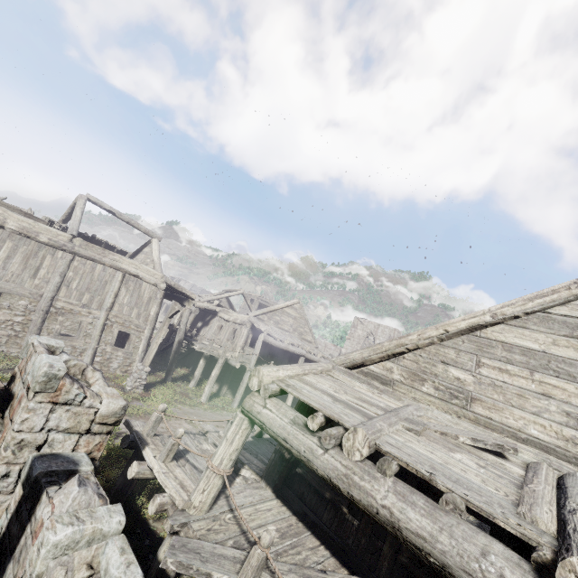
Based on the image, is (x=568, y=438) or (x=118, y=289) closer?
(x=568, y=438)

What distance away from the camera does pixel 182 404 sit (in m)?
15.5

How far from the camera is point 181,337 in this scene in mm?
17969

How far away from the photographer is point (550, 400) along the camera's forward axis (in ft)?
15.6

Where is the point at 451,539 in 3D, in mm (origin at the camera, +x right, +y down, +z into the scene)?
(1682, 2600, 2998)

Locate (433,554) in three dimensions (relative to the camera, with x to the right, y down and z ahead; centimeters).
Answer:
(151, 276, 301)

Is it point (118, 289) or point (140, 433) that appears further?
point (118, 289)

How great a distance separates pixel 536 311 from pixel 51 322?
695 inches

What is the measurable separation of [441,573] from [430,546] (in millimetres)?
225

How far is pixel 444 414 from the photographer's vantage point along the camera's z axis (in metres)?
5.39

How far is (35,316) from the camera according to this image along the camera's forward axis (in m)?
13.0

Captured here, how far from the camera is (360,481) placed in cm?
375

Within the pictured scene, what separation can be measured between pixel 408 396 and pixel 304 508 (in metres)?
3.19

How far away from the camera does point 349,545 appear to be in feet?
17.5

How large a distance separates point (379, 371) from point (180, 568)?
16.2 ft

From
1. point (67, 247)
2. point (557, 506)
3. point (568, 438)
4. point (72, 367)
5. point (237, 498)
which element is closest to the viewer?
point (557, 506)

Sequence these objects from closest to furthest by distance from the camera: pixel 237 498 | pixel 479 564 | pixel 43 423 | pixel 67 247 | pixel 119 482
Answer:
pixel 479 564
pixel 43 423
pixel 237 498
pixel 119 482
pixel 67 247

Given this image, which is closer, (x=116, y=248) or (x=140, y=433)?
(x=140, y=433)

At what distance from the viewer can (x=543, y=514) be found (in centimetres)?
302

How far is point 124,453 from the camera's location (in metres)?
8.98

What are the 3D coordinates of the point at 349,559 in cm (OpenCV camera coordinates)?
(109, 489, 522)

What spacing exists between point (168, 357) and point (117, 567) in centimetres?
2124

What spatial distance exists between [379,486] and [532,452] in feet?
8.96
